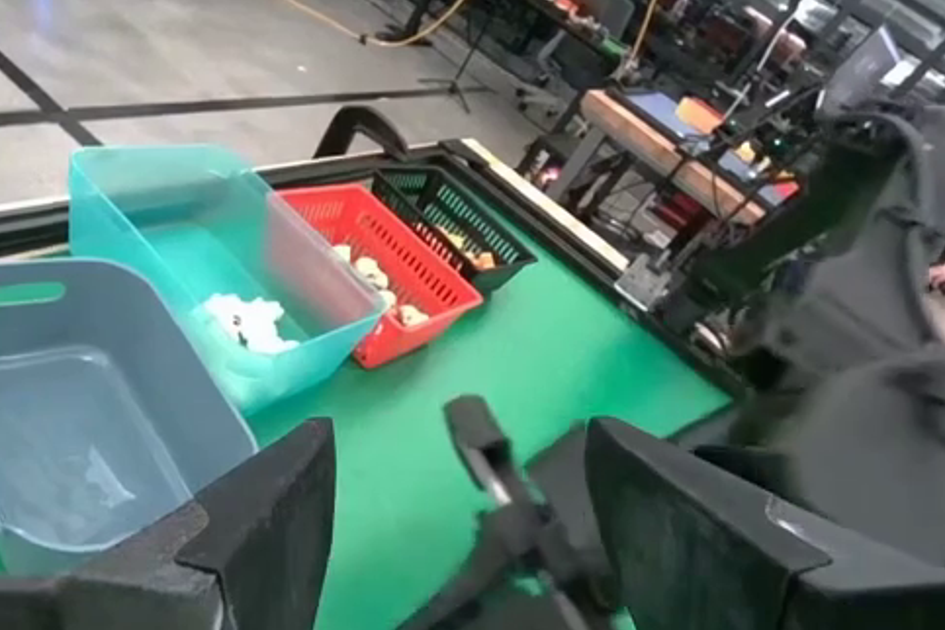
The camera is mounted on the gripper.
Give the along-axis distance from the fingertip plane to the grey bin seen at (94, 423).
roughly 19.1 cm
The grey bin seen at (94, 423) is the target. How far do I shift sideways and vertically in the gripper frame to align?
16.8 cm left and 9.5 cm down
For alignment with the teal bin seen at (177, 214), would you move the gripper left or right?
left
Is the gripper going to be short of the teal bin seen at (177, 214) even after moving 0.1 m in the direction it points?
yes
